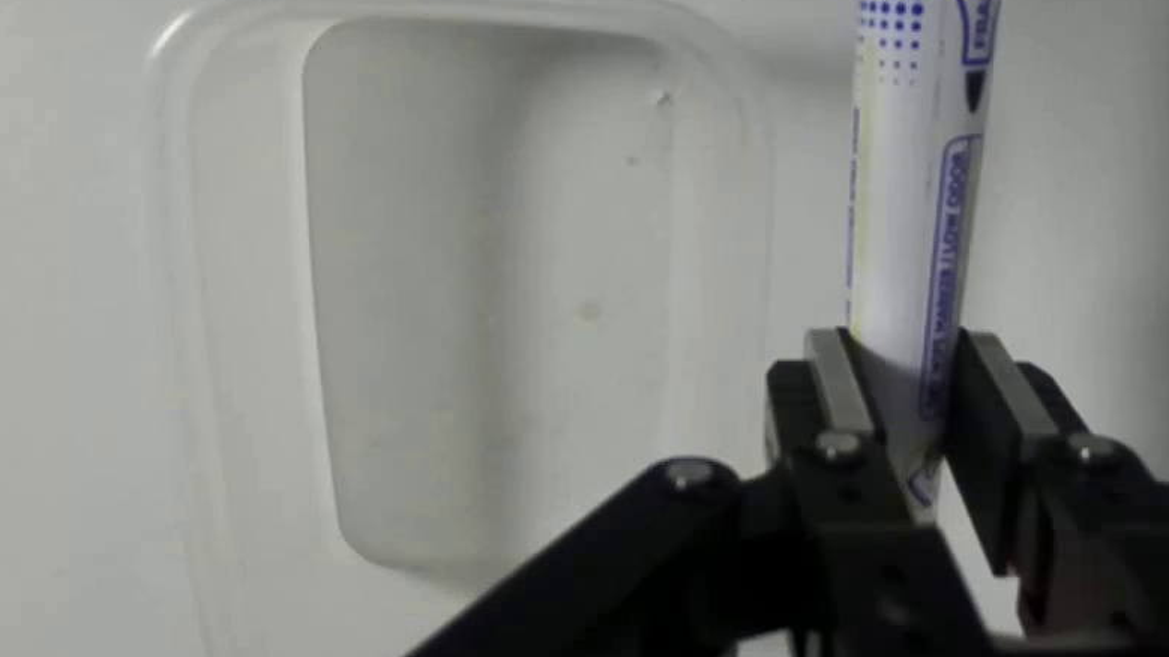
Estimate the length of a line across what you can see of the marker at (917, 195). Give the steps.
Physical size ≈ 1.7 cm
Edge pixels: (851, 188), (972, 201)
Size in pixels = √((972 - 851)² + (201 - 188)²) = 122 px
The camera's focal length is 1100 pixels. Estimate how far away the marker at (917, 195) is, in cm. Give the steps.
Distance = focal length · physical size / size in pixels = 1100 · 1.7 / 122 = 15.3 cm
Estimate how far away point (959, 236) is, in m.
0.158
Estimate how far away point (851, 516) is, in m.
0.117
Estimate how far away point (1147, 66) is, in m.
0.262
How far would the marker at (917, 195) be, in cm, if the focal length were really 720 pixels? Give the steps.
Distance = focal length · physical size / size in pixels = 720 · 1.7 / 122 = 10.0 cm
